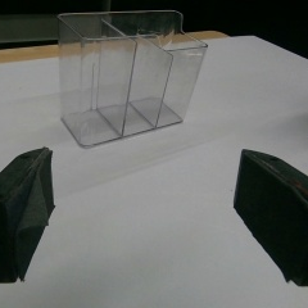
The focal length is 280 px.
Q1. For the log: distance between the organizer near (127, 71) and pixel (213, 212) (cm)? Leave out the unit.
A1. 13.3

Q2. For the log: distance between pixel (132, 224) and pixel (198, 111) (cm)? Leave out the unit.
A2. 19.3

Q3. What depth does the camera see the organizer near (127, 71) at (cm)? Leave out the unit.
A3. 22.7

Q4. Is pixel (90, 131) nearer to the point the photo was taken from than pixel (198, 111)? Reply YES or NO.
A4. YES

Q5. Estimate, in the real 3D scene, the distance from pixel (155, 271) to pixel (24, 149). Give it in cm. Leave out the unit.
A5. 15.2

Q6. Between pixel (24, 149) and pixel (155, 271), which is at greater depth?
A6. pixel (24, 149)

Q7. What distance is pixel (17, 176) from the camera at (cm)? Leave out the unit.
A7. 7.5

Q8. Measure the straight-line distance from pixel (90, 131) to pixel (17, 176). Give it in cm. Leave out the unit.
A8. 17.5

